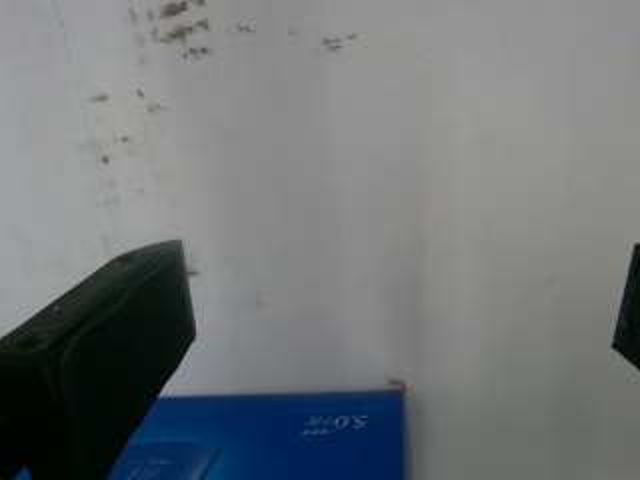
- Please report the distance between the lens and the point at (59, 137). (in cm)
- 24.5cm
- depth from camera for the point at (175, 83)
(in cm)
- 22.6cm
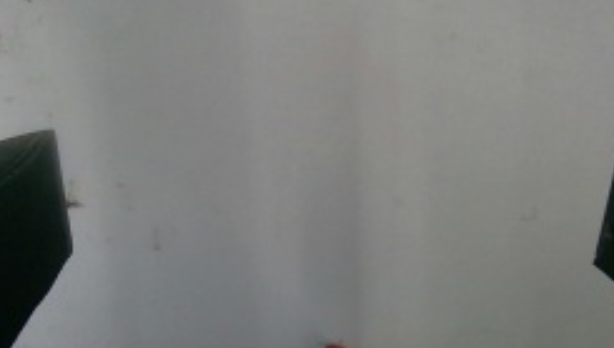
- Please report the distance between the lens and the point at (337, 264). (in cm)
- 23.9cm
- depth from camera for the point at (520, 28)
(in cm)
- 21.1cm
